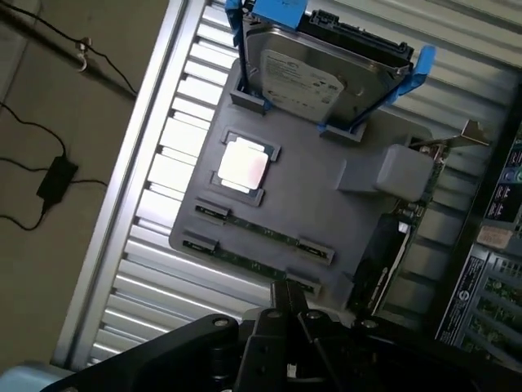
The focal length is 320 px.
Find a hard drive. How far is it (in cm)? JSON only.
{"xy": [314, 77], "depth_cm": 21.7}
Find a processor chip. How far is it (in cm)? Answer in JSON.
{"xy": [242, 166], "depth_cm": 31.4}
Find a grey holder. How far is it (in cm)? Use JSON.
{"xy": [326, 176], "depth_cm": 32.8}
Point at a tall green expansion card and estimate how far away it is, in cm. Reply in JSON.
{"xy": [383, 253], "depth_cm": 26.3}
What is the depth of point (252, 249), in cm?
33.1
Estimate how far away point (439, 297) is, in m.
0.324
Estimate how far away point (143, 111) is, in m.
0.333
